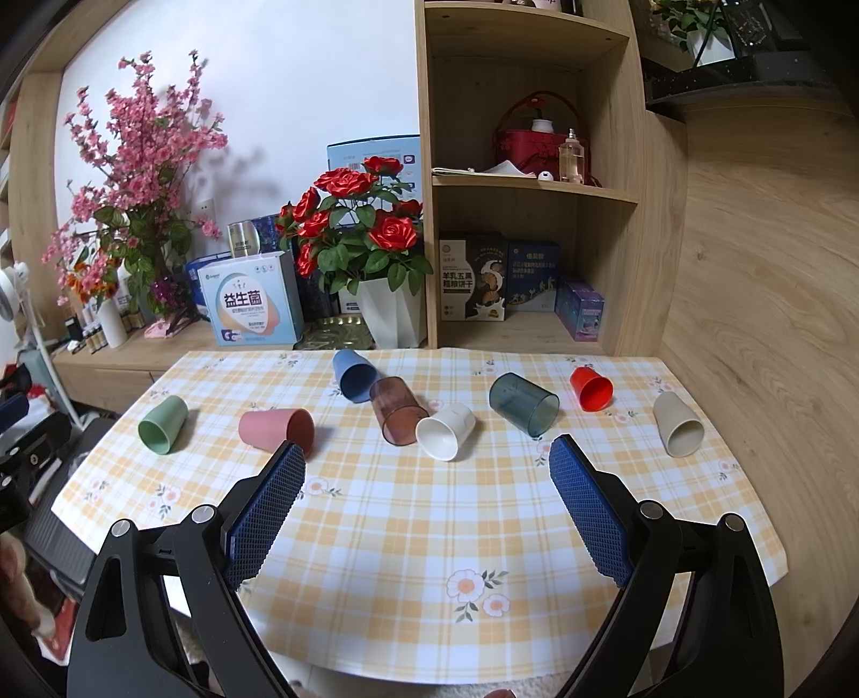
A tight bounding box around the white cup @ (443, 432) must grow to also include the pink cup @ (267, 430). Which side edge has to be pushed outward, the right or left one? left
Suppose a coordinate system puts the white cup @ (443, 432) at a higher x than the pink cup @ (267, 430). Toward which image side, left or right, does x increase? right
